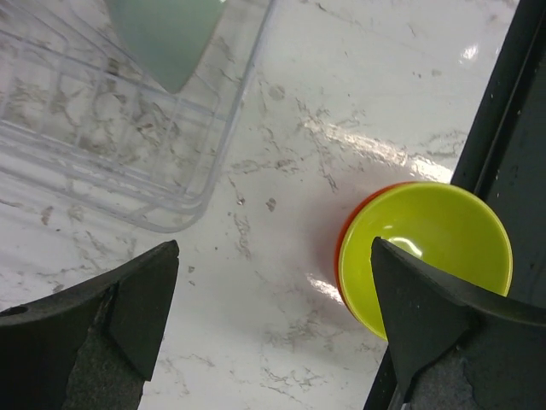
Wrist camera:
Hit the lime green bowl at (438, 222) from its left side, as seen in the image: would it move toward the picture's middle?
Options: yes | no
=> no
To tow the dish rack at (94, 134) closer to the centre of the photo, which side of it should the rope be tied to, right or left?
Options: left | right
=> right
